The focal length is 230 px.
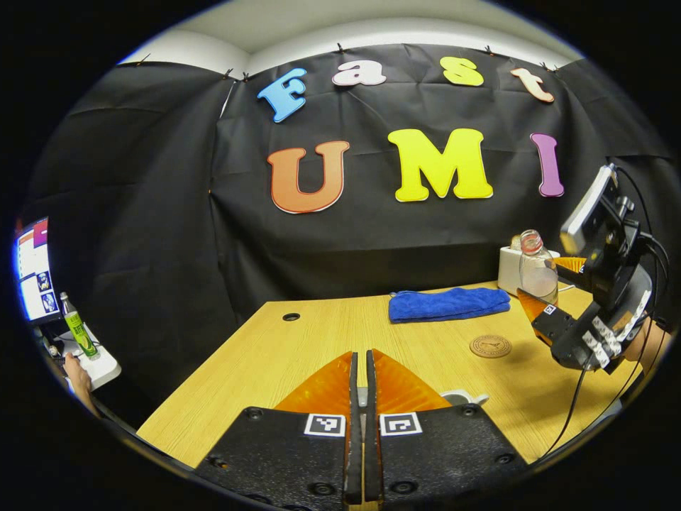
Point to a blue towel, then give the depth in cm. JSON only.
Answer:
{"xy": [448, 304], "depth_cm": 53.9}

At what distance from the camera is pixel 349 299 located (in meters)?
0.750

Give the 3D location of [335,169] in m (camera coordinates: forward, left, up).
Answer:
(0.730, 0.021, 0.333)

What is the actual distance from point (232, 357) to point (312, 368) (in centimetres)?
18.8

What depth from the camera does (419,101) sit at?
24.47 inches

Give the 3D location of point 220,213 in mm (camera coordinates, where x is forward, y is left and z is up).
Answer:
(774, 466, 180)

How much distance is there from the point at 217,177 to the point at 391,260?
750mm

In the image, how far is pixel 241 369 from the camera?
1.205ft

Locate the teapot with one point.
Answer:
(461,397)

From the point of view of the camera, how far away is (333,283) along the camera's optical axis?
0.770 m

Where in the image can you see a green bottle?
[76,328]

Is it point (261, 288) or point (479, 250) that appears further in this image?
point (261, 288)

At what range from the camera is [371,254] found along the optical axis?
726 mm

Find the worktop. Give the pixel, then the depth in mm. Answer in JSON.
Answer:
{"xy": [308, 341], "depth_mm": 488}

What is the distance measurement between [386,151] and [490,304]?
2.085ft

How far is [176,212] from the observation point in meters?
0.618

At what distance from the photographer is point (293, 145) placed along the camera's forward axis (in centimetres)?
75.5

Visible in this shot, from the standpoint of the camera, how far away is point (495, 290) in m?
0.555

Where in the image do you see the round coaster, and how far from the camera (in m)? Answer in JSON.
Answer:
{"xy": [490, 345], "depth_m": 0.351}

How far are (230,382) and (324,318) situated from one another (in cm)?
34.0

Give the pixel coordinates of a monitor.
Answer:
[33, 270]
